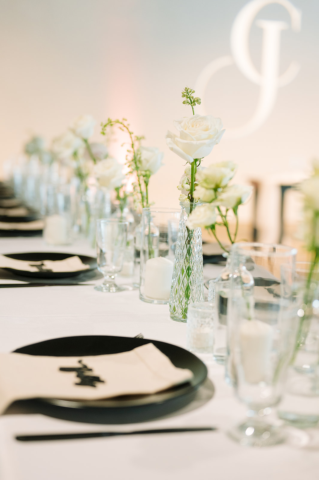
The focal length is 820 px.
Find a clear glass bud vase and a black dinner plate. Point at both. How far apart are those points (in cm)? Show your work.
Clear glass bud vase: pixel (187, 267), depth ≈ 121.9 cm
Black dinner plate: pixel (123, 403), depth ≈ 87.9 cm
Gap in the image plane ≈ 15.5 cm
Depth gap = 121.9 − 87.9 = 34.0 cm
Distance = √(gap in the image plane² + depth gap²) = √(15.5² + 34.0²) = 37.4 cm
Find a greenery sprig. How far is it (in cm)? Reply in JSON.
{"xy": [132, 161], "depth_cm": 154.9}
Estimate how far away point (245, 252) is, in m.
0.903
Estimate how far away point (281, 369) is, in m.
0.827
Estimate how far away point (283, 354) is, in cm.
82.9
